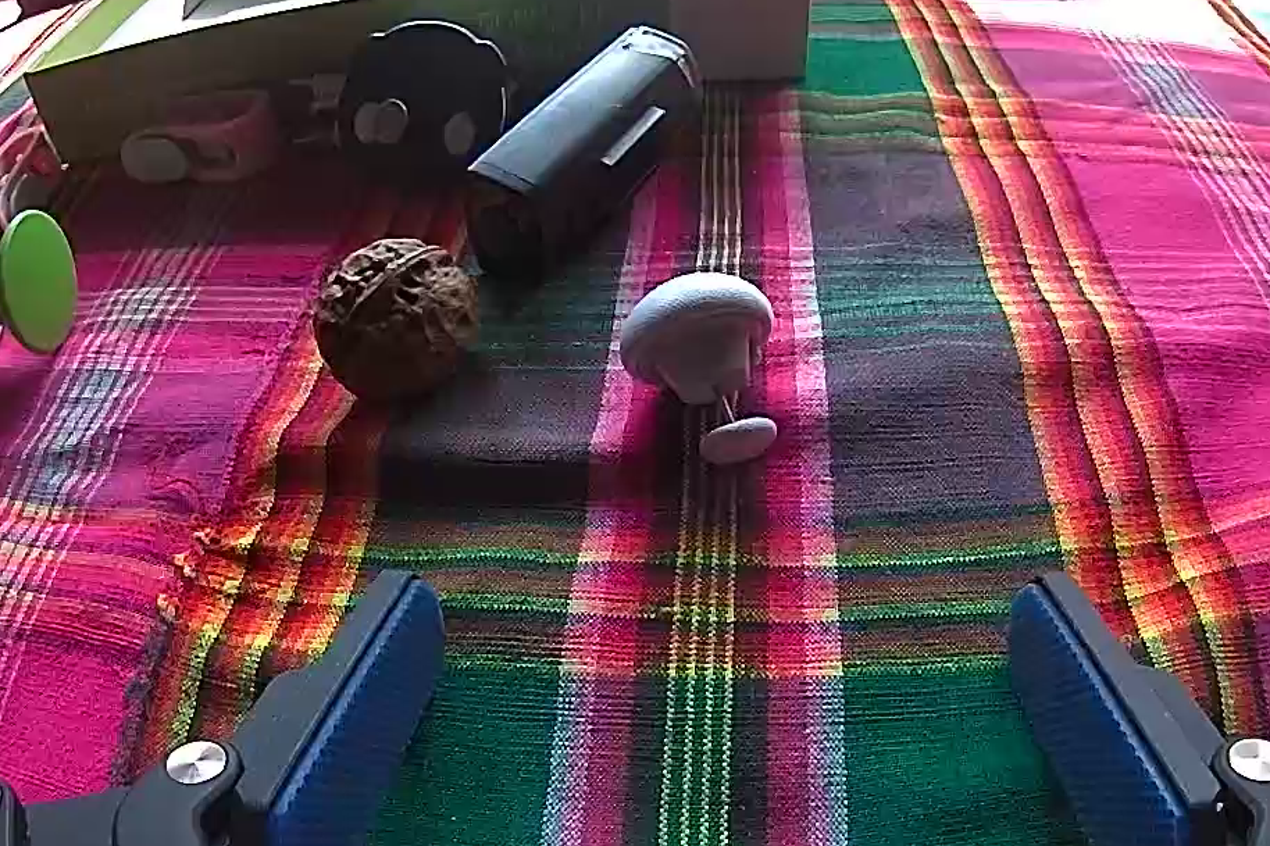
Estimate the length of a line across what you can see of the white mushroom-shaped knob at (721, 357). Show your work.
Real span ≈ 2.0 cm
Endpoints: (678, 396), (772, 313)
Apparent span = √((772 - 678)² + (396 - 313)²) = 125 px
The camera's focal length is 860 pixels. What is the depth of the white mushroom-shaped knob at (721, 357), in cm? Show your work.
Depth = focal length · real span / apparent span = 860 · 2.0 / 125 = 13.8 cm
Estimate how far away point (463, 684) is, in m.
0.11
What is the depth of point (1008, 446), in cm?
14.3
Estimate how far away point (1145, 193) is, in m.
0.19
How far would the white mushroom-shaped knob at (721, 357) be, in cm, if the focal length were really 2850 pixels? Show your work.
Depth = focal length · real span / apparent span = 2850 · 2.0 / 125 = 45.6 cm
